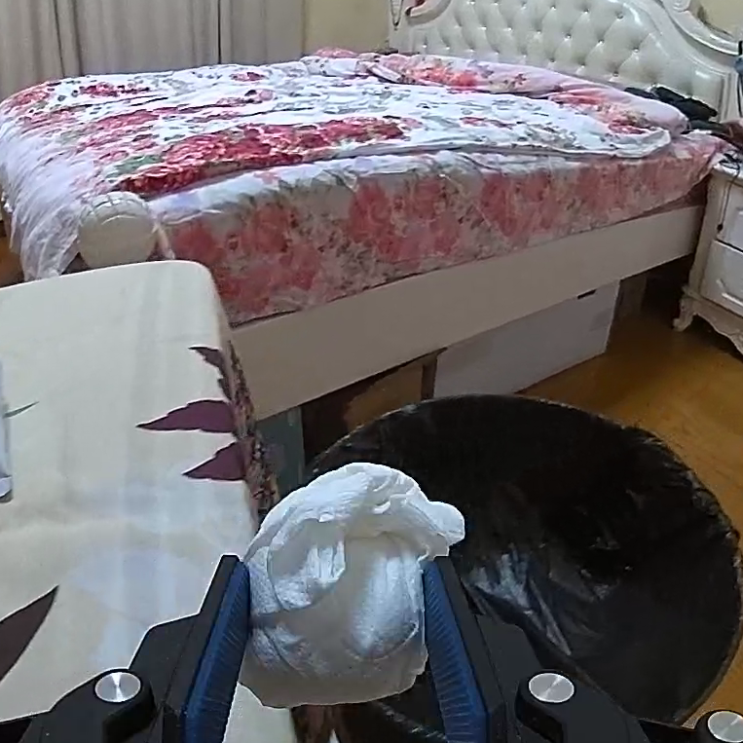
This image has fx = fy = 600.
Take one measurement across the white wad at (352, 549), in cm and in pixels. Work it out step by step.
True span: about 5.3 cm
Edge pixels: (305, 705), (378, 465)
Span in the image = sqrt((378 - 305)^2 + (705 - 465)^2) = 251 px
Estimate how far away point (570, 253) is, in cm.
119.5
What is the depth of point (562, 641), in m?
0.36
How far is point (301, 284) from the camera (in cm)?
84.8
